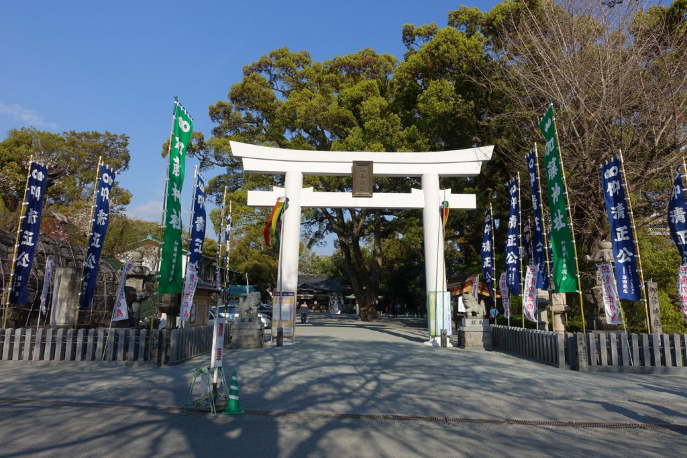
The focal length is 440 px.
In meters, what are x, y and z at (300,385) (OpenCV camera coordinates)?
(-0.73, 2.64, 7.43)

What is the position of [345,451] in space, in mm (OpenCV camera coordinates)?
(23, 2166, 4285)

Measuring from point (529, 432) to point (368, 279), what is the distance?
67.4 ft

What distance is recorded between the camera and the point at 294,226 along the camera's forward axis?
15.3m

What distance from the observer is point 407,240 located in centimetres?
2244

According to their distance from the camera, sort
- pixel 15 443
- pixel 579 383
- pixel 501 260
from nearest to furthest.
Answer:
pixel 15 443, pixel 579 383, pixel 501 260

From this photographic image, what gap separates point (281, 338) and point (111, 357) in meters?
4.69

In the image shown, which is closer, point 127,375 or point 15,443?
point 15,443

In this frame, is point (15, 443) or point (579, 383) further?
point (579, 383)

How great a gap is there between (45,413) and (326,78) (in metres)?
20.8

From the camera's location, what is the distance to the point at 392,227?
25797 mm

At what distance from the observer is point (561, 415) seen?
571cm

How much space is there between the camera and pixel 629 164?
14.6 m

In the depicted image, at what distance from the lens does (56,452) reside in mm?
4055

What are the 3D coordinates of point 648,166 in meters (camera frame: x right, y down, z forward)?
(10.14, -2.07, 14.65)

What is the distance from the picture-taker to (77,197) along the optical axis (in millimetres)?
31359

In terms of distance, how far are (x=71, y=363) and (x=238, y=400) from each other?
536 centimetres

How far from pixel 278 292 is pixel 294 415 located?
7.85 metres

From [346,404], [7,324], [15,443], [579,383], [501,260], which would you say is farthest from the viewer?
[501,260]

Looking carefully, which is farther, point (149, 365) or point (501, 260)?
point (501, 260)

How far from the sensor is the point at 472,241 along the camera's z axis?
2427cm

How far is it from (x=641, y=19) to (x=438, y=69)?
26.1 ft

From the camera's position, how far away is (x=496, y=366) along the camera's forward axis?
9.39m
